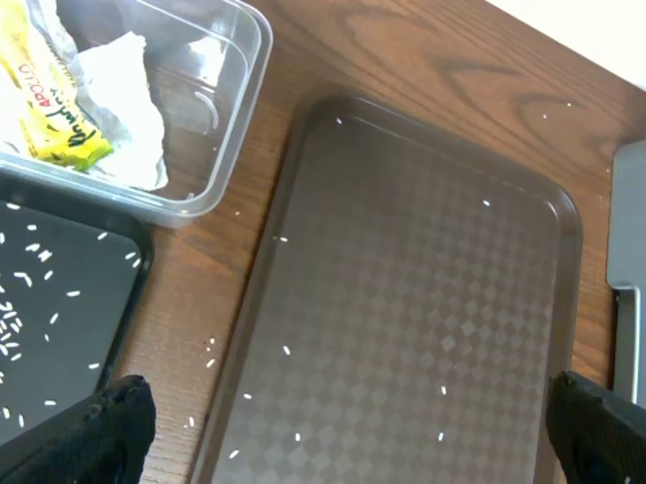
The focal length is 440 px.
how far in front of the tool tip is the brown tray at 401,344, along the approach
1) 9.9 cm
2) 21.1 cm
2
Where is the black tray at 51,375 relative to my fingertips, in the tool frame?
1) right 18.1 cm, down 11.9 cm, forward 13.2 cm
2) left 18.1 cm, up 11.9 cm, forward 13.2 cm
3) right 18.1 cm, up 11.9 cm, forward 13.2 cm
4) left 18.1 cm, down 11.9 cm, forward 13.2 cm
4
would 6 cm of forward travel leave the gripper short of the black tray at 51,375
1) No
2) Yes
2
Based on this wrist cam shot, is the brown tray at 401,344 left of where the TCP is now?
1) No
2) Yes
1
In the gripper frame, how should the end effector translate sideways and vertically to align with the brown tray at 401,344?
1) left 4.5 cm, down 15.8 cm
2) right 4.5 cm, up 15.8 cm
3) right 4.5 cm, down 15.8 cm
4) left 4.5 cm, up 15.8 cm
3
